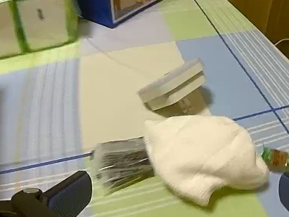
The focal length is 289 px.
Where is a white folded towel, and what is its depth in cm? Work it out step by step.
Location: (205, 156)
Opposite edges: (153, 170), (251, 138)
Apparent span = √((251 - 153)² + (170 - 138)²) = 103 px
Real span ≈ 8.7 cm
Distance from the camera = focal length · real span / apparent span = 289 · 8.7 / 103 = 24.4 cm
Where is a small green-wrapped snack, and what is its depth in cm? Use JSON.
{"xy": [280, 159], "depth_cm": 27.2}
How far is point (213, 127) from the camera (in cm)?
24.3
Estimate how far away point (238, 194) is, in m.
0.257
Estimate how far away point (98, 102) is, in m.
0.336
